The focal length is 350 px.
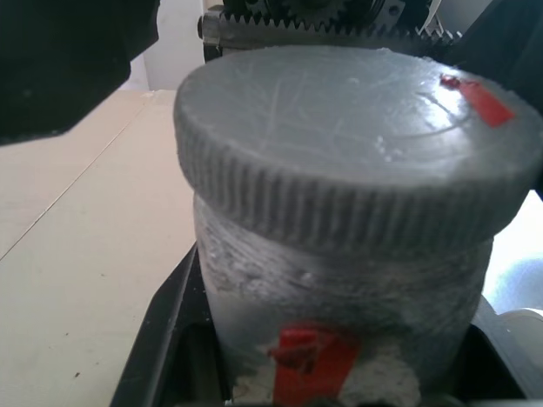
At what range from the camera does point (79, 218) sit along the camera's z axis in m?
0.324

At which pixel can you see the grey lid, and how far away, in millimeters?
(341, 143), 51 millimeters

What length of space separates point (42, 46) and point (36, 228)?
30.3cm

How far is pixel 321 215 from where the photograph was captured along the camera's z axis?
4.8 centimetres

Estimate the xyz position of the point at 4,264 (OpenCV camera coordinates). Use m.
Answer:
(-0.217, 0.050, 0.274)

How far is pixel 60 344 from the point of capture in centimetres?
21.5

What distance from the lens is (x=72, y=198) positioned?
35.2 cm

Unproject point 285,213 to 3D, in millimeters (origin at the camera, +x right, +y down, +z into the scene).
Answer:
(2, 1, 49)

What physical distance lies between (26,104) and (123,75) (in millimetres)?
23

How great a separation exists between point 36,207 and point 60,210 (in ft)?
0.089

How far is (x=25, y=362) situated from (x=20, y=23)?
21.9cm

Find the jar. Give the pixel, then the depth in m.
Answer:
(341,299), 0.055 m

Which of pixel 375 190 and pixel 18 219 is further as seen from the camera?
pixel 18 219

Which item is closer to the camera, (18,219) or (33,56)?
(33,56)

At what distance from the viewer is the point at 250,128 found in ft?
0.176

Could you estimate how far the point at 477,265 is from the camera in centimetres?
5.7

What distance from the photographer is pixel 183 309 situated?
2.45 inches

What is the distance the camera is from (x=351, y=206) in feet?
0.154
